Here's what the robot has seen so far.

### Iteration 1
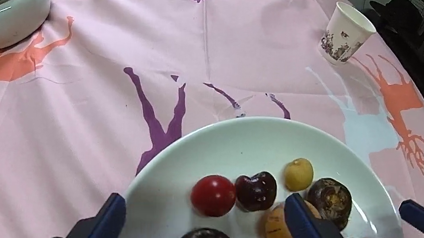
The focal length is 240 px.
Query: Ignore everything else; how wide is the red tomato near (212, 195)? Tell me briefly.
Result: The red tomato near (212, 195) is roughly 3.2 cm across.

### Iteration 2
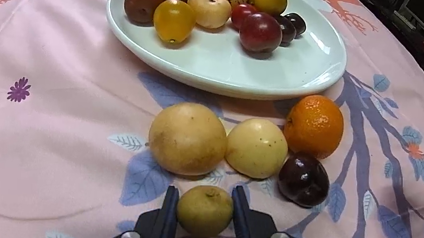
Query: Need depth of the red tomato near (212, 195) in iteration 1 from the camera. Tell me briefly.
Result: The red tomato near (212, 195) in iteration 1 sits 16.1 cm from the camera.
